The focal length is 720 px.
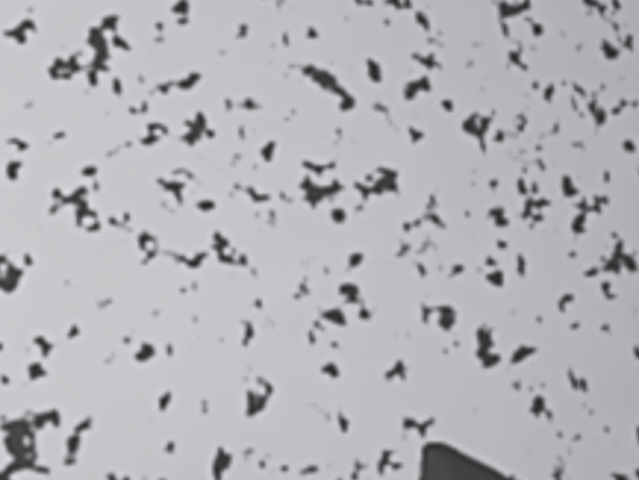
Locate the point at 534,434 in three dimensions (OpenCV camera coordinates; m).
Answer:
(0.069, 0.064, 0.238)

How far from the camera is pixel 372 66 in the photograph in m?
0.25

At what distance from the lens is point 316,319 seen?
22.1 cm

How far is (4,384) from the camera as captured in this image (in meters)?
0.18

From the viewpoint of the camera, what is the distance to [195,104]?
0.22 m

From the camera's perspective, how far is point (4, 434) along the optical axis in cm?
18.2

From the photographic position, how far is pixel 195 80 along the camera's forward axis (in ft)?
0.74

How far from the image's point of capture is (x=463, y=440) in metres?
0.23

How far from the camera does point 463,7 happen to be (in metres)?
0.27

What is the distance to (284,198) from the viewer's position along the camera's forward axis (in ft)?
0.74
